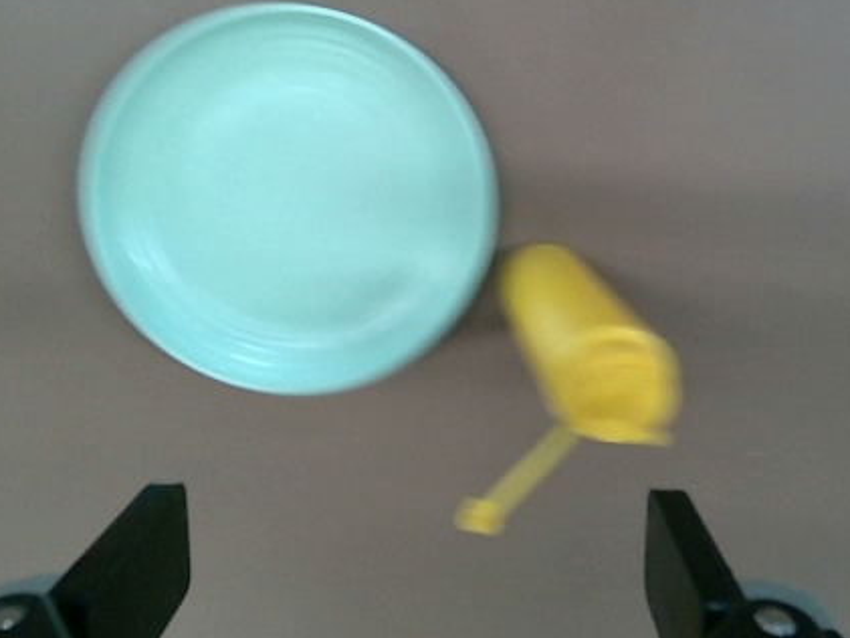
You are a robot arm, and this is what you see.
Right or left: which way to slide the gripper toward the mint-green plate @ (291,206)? left
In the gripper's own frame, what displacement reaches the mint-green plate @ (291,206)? 3.3 inches left; 1.5 inches up; 9.9 inches forward
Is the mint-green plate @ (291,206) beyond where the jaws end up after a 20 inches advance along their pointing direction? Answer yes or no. no
